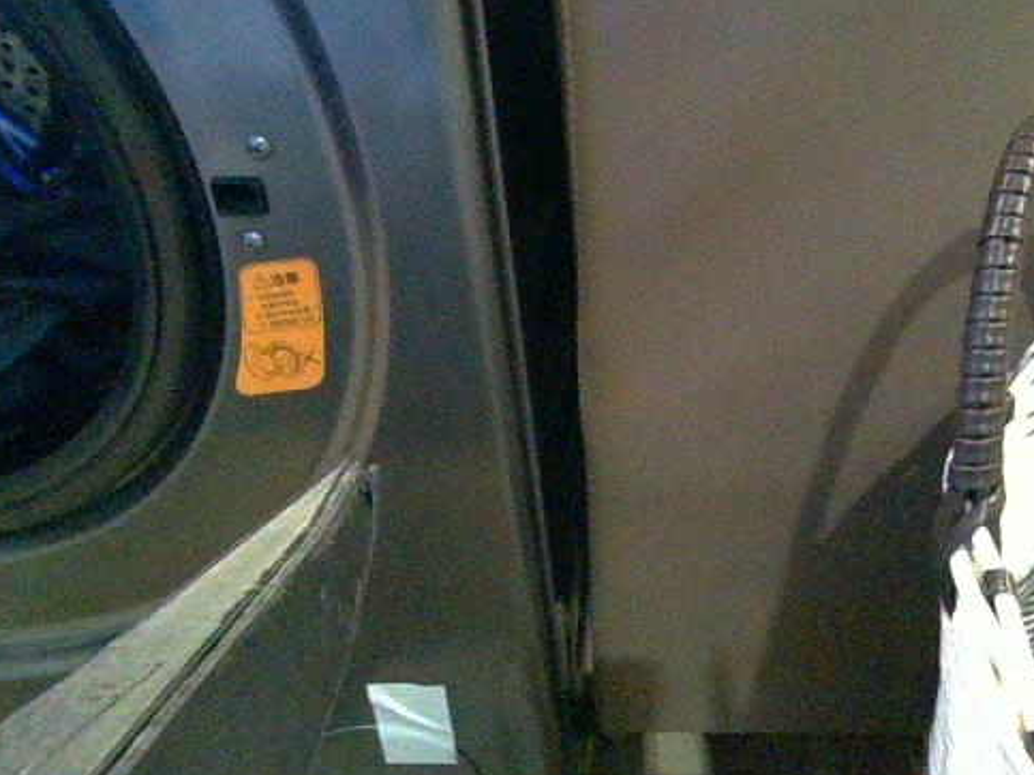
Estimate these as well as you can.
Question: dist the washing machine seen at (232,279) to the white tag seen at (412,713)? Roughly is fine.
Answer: 27 centimeters

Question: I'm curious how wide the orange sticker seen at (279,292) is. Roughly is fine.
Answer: 3 centimeters

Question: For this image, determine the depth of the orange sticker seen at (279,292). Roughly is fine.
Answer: 33 centimeters

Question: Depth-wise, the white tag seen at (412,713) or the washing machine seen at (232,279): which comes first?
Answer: the washing machine

